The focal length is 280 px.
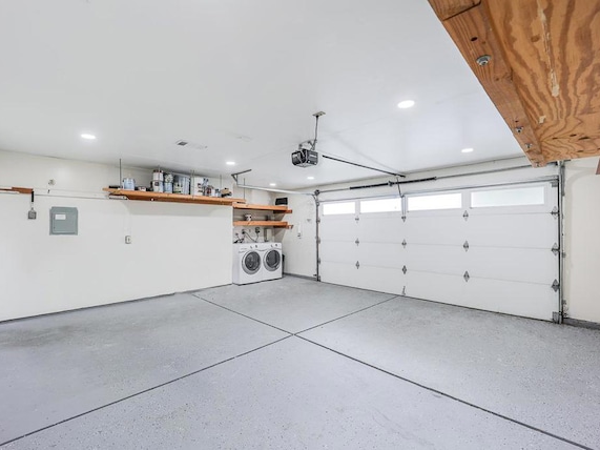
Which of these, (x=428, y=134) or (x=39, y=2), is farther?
(x=428, y=134)

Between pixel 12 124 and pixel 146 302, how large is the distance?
10.3 ft

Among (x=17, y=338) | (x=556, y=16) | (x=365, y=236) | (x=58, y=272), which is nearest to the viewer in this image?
(x=556, y=16)

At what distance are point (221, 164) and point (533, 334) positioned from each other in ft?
16.3

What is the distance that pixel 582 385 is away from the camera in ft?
7.86

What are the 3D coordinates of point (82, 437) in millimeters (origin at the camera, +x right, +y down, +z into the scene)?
(-1355, 1324, 1721)

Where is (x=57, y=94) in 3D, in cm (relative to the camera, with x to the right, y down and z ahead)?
(-197, -106, 224)

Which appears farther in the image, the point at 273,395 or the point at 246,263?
the point at 246,263

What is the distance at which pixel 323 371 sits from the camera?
2.58m

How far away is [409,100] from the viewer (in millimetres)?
2444

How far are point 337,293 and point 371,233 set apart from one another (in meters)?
1.47

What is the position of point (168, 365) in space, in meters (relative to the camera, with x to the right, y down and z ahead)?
(-1.25, 1.33, 2.65)

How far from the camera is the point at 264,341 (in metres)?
3.23

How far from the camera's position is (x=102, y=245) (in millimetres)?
4560

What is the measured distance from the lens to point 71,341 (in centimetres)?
316

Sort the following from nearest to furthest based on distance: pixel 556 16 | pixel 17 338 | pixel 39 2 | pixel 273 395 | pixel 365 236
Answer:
pixel 556 16 → pixel 39 2 → pixel 273 395 → pixel 17 338 → pixel 365 236

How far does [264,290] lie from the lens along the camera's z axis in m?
5.88

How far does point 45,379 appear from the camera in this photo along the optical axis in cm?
237

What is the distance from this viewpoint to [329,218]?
6949 mm

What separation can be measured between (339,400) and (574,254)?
12.6 ft

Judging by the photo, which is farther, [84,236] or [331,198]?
[331,198]

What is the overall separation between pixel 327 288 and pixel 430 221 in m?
2.51

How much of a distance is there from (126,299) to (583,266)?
681 cm
